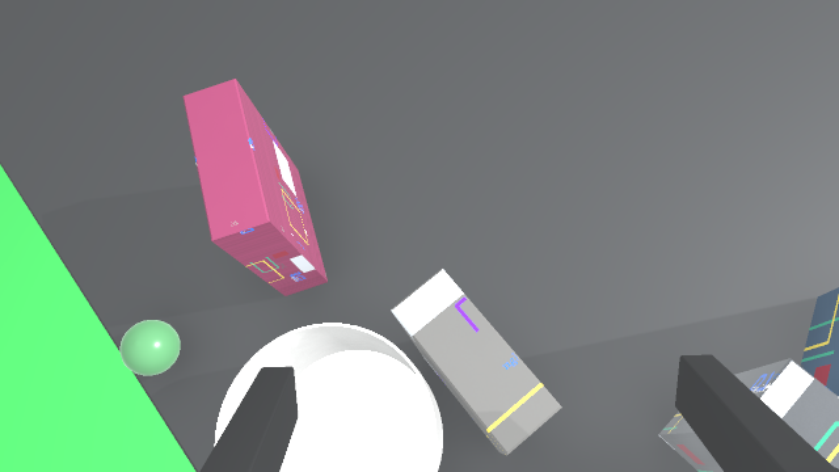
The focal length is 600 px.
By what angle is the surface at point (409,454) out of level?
about 0 deg
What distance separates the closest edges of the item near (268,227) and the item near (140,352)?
about 7 centimeters
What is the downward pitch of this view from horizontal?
about 70 deg
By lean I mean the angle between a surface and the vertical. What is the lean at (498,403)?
about 90 deg
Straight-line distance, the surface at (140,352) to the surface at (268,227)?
about 13 centimeters
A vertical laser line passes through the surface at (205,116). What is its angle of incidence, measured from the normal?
about 0 deg
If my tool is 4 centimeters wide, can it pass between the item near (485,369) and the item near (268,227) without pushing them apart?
yes
